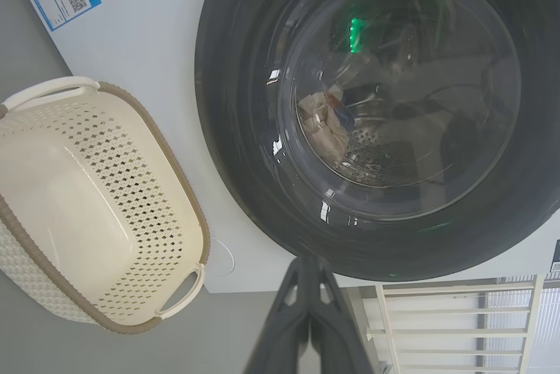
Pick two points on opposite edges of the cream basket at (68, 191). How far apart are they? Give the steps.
True span ≈ 27.5 cm
Edges: (10, 97), (152, 326)
Apparent span = √((152 - 10)² + (326 - 97)²) = 269 px
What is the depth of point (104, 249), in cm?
45.8
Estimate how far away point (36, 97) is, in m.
0.28
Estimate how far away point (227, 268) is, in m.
0.57
